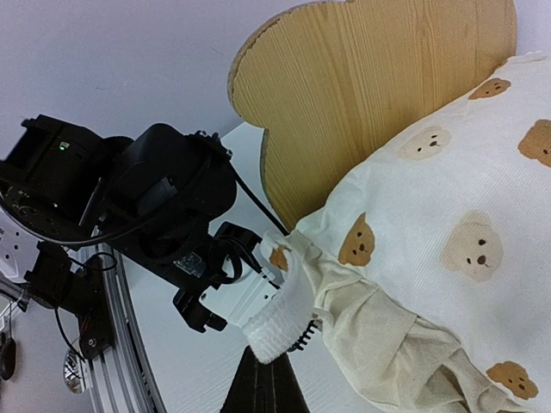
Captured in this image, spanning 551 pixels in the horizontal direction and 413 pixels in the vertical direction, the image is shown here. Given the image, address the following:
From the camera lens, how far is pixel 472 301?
4.98 inches

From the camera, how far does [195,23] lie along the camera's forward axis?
44.7cm

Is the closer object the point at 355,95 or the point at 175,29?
the point at 355,95

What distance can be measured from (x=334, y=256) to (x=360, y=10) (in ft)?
0.567

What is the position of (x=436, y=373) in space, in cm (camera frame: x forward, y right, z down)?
(14.0, 10.2, 10.1)

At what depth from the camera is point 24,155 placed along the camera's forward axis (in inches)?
5.98

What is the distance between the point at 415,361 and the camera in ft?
0.480

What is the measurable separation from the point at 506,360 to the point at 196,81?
579mm

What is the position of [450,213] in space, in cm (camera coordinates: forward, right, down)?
(14.0, 9.8, 0.4)

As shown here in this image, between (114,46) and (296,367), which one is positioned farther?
(114,46)

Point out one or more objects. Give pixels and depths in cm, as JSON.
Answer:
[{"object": "cushion", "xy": [447, 224], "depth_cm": 14.0}]

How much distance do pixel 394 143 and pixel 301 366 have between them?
0.232 meters

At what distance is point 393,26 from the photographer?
0.579 ft

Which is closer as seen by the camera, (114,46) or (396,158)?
(396,158)

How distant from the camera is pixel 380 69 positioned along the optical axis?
7.74 inches

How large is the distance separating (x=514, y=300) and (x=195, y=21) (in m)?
0.564

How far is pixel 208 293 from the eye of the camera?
0.766 feet

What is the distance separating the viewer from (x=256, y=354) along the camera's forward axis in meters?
0.079
